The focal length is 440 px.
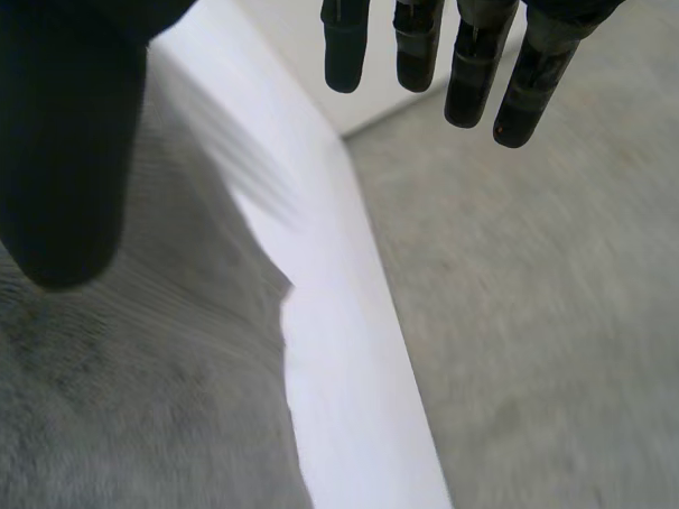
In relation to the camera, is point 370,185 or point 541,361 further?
point 370,185

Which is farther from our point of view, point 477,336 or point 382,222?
point 382,222

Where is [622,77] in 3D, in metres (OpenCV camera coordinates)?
(0.449, -0.281, 0.699)

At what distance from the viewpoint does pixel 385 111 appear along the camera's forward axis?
0.884 meters

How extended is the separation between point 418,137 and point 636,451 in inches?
23.21

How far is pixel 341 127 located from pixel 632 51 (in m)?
0.508

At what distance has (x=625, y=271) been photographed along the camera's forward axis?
0.589 meters

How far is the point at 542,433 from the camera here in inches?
22.07

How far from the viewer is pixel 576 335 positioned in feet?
1.925

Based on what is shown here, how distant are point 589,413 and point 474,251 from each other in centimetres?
26.8

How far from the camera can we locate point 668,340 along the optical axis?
1.770 ft

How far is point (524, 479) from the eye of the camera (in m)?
0.550

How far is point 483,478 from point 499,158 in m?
0.488

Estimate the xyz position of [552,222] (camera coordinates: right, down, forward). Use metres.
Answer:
(0.317, -0.048, 0.660)

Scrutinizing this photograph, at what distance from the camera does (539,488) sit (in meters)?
0.540

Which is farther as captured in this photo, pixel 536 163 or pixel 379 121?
pixel 379 121

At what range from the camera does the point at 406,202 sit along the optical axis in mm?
796
